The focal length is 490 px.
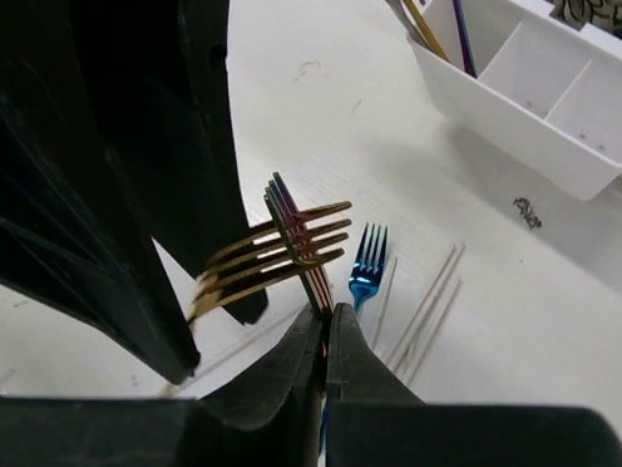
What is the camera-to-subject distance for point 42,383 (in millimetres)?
408

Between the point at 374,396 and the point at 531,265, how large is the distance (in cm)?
32.8

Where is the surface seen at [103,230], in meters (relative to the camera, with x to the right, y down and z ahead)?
(-0.047, -0.001, 0.116)

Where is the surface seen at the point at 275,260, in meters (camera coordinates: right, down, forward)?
(-0.010, 0.007, 0.135)

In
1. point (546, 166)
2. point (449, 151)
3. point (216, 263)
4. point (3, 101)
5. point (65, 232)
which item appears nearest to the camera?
point (3, 101)

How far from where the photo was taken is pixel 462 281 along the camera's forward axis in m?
0.371

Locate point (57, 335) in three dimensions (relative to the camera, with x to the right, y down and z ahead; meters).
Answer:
(-0.211, 0.085, 0.421)

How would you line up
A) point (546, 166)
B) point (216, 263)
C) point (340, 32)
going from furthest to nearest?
point (340, 32)
point (546, 166)
point (216, 263)

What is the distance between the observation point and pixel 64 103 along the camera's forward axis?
0.106 m

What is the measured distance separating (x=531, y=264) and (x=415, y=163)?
0.408 feet

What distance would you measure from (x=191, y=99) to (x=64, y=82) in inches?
1.41

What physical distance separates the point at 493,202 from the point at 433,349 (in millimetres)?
128

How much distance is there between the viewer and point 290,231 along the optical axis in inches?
5.24

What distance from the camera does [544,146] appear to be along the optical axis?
0.289m

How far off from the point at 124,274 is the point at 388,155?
0.327 m

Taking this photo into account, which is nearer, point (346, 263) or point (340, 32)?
point (346, 263)

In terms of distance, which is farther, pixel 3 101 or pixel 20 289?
pixel 20 289

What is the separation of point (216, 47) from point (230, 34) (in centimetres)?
39.1

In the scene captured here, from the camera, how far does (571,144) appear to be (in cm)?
25.8

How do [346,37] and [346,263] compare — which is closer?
[346,263]

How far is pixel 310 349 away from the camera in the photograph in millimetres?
103

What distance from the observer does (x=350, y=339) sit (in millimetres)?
108

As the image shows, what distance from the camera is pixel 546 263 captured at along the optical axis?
14.30 inches
